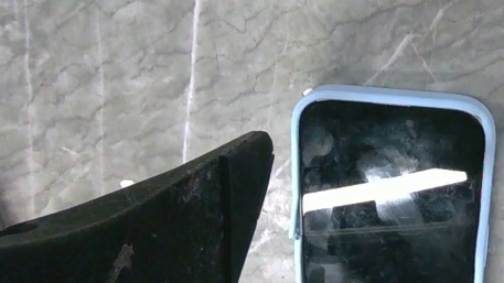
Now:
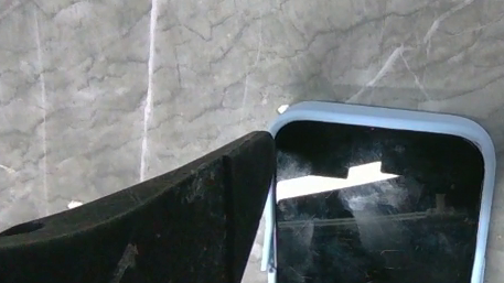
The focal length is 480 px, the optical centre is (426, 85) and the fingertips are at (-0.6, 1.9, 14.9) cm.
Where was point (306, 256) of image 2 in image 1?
[328, 224]
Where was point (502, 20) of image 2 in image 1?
[499, 8]
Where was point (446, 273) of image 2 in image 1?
[453, 239]
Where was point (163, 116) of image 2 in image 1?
[203, 101]
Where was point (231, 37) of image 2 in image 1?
[262, 30]
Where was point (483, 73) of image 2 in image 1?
[483, 56]
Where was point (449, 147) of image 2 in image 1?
[454, 120]
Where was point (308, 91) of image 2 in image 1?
[329, 76]
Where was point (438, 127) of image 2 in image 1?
[444, 103]
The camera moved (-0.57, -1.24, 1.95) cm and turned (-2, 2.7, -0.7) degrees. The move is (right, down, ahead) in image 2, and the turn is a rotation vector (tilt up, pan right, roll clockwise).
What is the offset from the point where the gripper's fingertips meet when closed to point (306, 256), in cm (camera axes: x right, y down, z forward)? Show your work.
Match in image 1: (328, 224)
Lens distortion: small
With the camera's turn undone = (328, 224) rotated by (2, -2.7, 0.7) degrees = (304, 206)
Disparity in y = 206 − 256 = -50 px
Pixels from centre = 206 − 85 = 121 px
Depth = (focal length × move down − pixels from centre × move ahead) / disparity = (480 × (-1.24) − 121 × 1.95) / (-50) = (-595.2 − 235.95) / (-50) = -831.15 / (-50) = 16.6 cm
Right of the camera = (x − centre x) × depth / focal length = (306 − 426) × 16.6 / 480 = -4.2 cm
Down from the camera = (y − centre y) × depth / focal length = (256 − 85) × 16.6 / 480 = 5.9 cm
Offset = (right, down, depth) − fingertips = (-4.2, 5.9, 16.6) − (-0.6, 1.9, 14.9) = (-3.6, 4.0, 1.7) cm
If I closed now, would that point be between the fingertips? no
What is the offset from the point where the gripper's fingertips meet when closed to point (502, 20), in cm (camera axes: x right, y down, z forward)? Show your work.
Match in image 1: (499, 8)
Lens distortion: small
With the camera's turn undone = (499, 8) rotated by (2, -2.7, 0.7) degrees = (477, -8)
Disparity in y = -8 − 20 = -28 px
Pixels from centre = -8 − 85 = -93 px
Depth = (focal length × move down − pixels from centre × move ahead) / disparity = (480 × (-1.24) − (-93) × 1.95) / (-28) = (-595.2 − (-181.35)) / (-28) = -413.85 / (-28) = 14.8 cm
Right of the camera = (x − centre x) × depth / focal length = (502 − 426) × 14.8 / 480 = 2.3 cm
Down from the camera = (y − centre y) × depth / focal length = (20 − 85) × 14.8 / 480 = -2.0 cm
Offset = (right, down, depth) − fingertips = (2.3, -2.0, 14.8) − (-0.6, 1.9, 14.9) = (2.9, -3.9, -0.1) cm
If I closed now, would that point be between the fingertips? no
